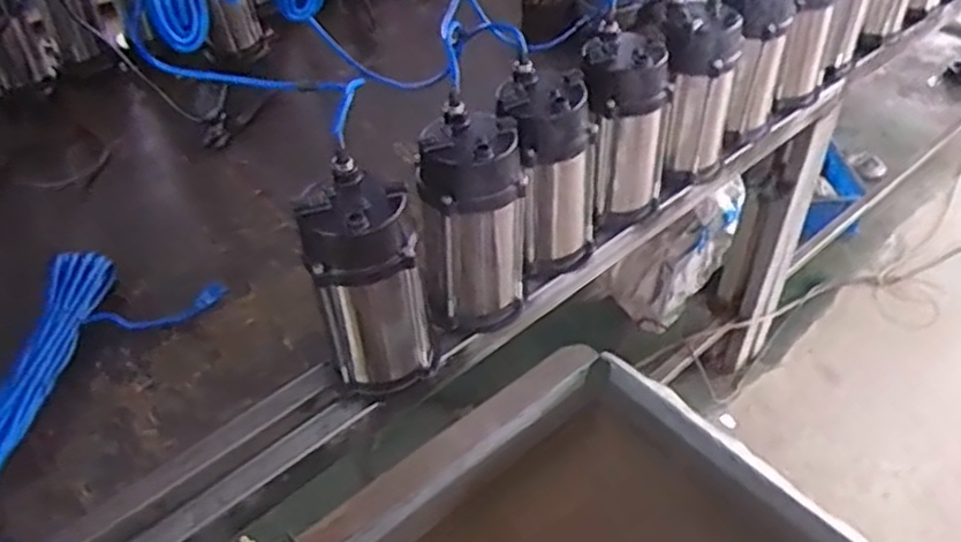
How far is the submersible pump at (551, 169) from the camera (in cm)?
105.1
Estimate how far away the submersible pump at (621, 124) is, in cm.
113.0
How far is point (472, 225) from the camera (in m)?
0.931
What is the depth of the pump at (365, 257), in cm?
89.8
